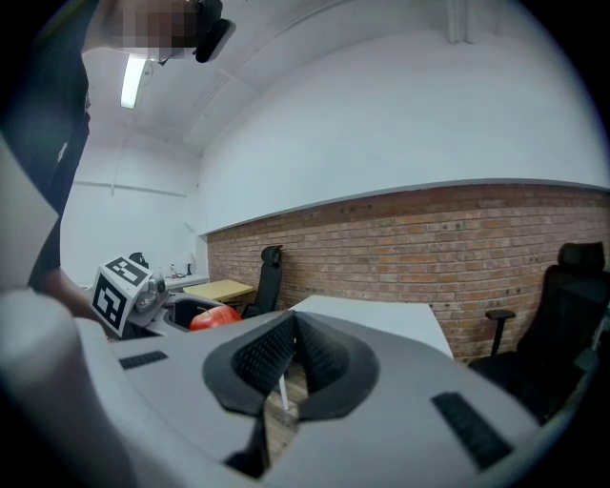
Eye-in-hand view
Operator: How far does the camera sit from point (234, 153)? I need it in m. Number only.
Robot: 1.42
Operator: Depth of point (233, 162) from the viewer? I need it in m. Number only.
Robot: 1.44
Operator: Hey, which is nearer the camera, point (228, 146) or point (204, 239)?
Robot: point (228, 146)
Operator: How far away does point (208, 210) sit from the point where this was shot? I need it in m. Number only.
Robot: 1.76
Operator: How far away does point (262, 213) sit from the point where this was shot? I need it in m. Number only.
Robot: 1.16
